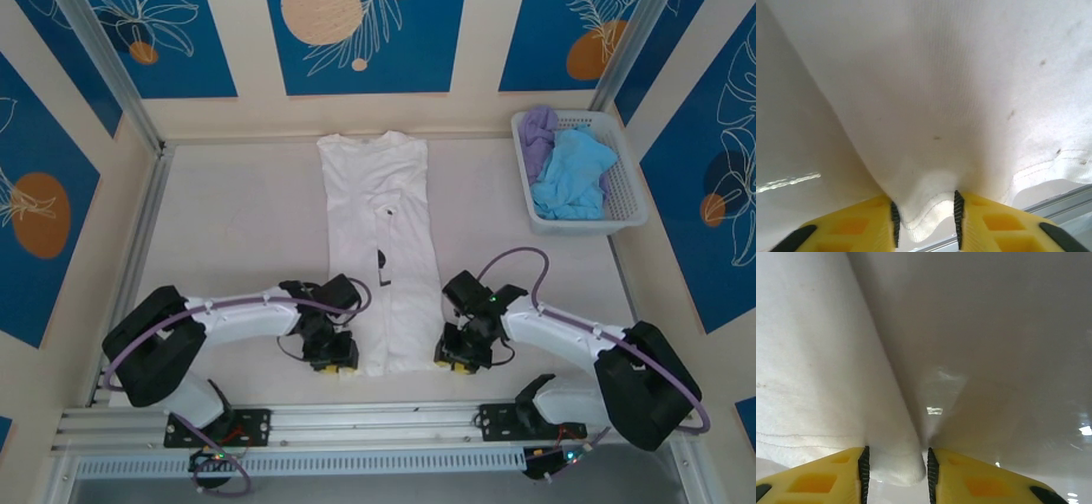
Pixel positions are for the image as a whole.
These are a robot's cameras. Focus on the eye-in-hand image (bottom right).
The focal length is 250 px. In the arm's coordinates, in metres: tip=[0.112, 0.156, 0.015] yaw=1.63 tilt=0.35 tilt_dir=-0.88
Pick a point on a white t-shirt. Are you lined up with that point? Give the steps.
White t-shirt: at (778, 346)
Where the gripper would land: (901, 453)
Gap right in the image ≈ -0.043 m
Gap up in the image ≈ 0.041 m
Image right, in the arm's axes = (cos(yaw), sin(yaw)) = (cos(1.63), sin(1.63)) = (-0.059, 0.998)
Image up, in the arm's axes = (-sin(yaw), cos(yaw)) = (-0.998, -0.059)
Move = gap right × image right + gap up × image up = -0.043 × (-0.059, 0.998) + 0.041 × (-0.998, -0.059) = (-0.038, -0.045) m
Goal = tip + move = (0.112, 0.156) + (-0.038, -0.045) = (0.074, 0.111) m
Distance to move = √((-0.038)² + (-0.045)²) = 0.059 m
Lined up (within 0.02 m)? 0.059 ≥ 0.02, so no
